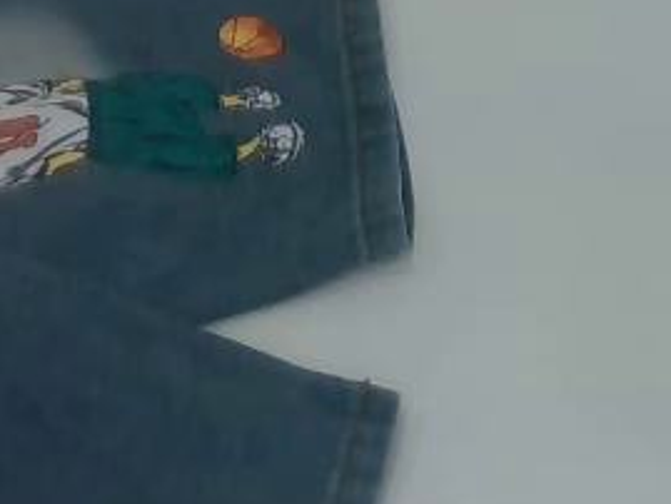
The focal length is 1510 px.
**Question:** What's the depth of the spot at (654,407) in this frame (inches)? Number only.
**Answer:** 21.5

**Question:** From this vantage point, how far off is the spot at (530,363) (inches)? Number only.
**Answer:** 22.2

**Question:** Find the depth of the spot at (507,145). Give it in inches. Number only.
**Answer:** 25.4

